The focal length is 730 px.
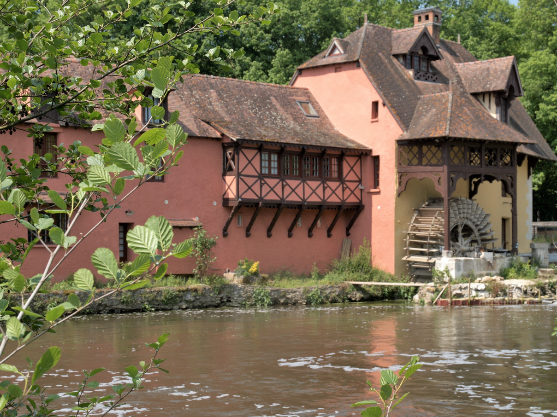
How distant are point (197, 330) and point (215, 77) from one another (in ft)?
36.4

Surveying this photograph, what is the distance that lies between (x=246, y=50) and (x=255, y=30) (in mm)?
1464

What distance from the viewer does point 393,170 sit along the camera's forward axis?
26.0 meters

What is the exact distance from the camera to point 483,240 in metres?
26.7

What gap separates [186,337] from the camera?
1652cm

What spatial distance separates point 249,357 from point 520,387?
17.0ft

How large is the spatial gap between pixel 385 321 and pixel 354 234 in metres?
8.12

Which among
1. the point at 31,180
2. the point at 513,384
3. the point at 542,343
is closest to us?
the point at 31,180

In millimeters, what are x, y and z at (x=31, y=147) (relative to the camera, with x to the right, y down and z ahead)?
(-6780, -1678, 20415)

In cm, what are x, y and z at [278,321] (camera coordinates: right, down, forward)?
(0, 296, 1916)

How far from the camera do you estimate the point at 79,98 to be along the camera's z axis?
13.3ft

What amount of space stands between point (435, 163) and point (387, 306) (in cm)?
593

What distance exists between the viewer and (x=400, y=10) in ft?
141

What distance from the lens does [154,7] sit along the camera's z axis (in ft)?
13.3

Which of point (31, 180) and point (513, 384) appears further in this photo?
point (513, 384)

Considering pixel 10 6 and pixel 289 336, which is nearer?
pixel 10 6

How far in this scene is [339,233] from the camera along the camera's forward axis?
27181 millimetres

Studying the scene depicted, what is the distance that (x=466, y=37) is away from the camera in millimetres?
41858

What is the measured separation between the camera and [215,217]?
23981mm

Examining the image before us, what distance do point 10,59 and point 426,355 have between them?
38.2 feet

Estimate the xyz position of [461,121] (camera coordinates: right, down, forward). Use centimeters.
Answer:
(643, -306, 2548)

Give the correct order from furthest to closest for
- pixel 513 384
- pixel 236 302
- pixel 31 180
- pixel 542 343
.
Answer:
1. pixel 236 302
2. pixel 542 343
3. pixel 513 384
4. pixel 31 180

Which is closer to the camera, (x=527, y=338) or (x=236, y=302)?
(x=527, y=338)
